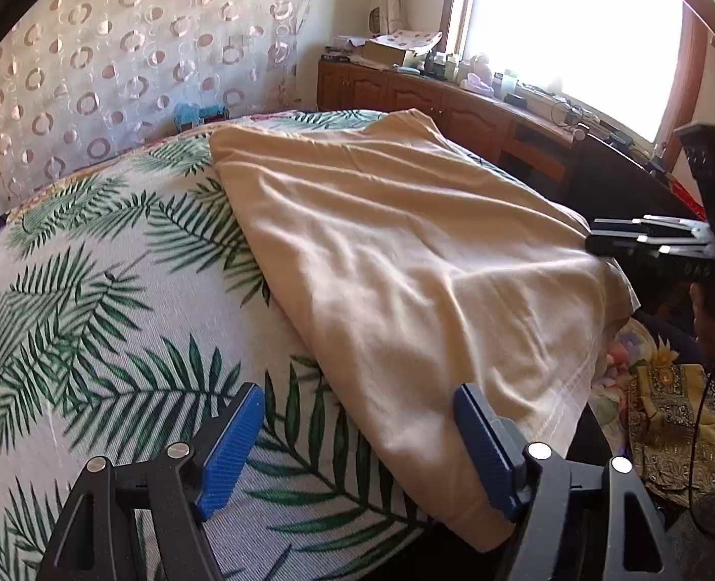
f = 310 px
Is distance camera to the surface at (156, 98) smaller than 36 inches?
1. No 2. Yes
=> 1.
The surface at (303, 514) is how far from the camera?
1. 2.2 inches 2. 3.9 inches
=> 2.
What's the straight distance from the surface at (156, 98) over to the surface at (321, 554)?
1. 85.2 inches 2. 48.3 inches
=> 1.
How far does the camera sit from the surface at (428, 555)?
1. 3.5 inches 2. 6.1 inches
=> 1.
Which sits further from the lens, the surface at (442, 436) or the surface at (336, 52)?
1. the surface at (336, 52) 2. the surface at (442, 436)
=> 1.
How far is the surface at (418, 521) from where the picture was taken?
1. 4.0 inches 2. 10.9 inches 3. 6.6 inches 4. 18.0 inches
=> 1.
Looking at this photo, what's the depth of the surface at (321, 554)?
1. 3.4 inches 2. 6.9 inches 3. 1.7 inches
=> 1.
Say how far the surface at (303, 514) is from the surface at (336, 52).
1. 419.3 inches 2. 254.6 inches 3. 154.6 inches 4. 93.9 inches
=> 4.
